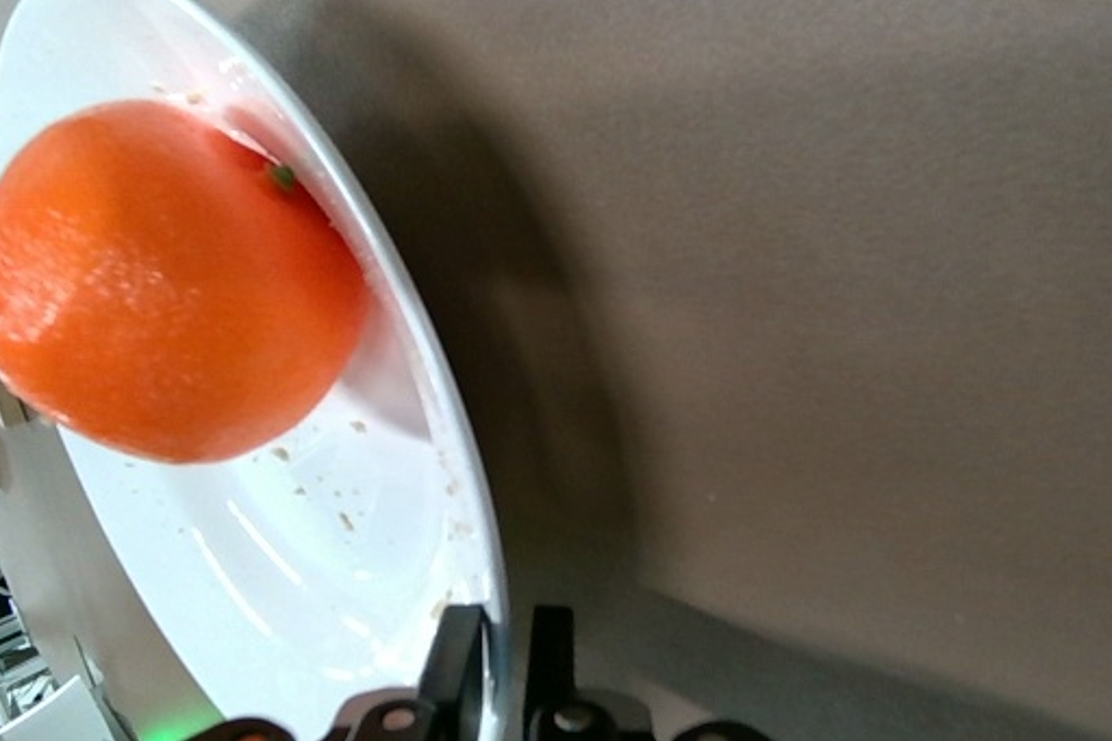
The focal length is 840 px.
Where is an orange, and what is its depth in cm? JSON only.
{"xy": [161, 285], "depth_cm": 14.9}
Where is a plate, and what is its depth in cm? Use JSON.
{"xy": [389, 544], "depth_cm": 21.9}
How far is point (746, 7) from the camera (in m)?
0.109
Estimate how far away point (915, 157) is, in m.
0.099
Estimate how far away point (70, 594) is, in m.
0.794
